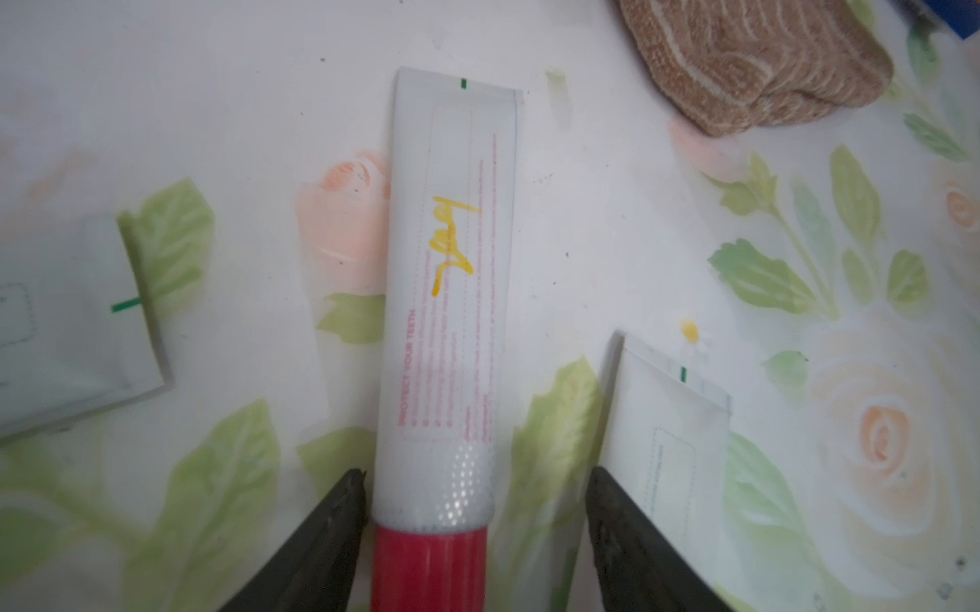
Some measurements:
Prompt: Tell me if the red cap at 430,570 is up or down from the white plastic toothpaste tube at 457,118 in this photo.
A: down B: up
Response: A: down

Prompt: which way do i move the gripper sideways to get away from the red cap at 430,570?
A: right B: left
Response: A: right

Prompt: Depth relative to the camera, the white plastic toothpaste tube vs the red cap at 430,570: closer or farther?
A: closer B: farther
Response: B: farther

